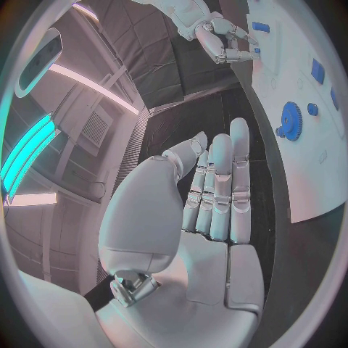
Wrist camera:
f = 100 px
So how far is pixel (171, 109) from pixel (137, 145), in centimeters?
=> ~66.1 cm
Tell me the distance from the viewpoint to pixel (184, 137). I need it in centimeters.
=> ~101.1 cm
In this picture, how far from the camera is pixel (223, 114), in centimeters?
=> ~89.0 cm
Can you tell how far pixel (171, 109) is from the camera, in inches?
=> ~52.0 in
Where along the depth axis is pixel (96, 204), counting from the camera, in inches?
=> ~52.1 in
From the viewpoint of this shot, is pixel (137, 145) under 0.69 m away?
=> no
